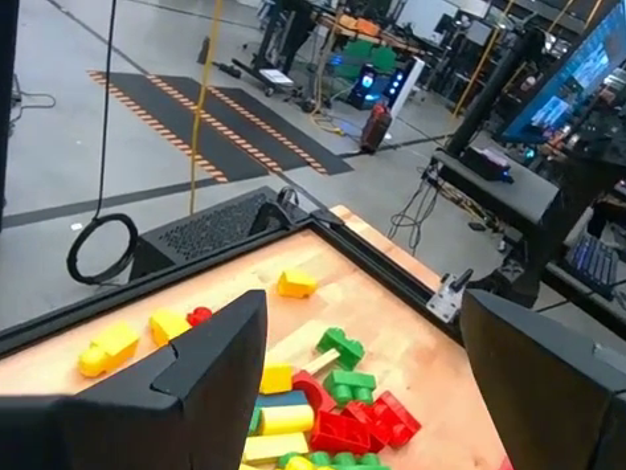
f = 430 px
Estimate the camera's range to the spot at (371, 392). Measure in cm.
approx. 56.3 cm
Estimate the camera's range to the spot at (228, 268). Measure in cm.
approx. 67.8 cm
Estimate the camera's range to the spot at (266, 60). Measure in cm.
approx. 445.0 cm
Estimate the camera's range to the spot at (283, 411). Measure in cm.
approx. 47.9 cm
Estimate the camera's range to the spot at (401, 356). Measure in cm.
approx. 68.2 cm
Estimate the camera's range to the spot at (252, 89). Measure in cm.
approx. 419.9 cm
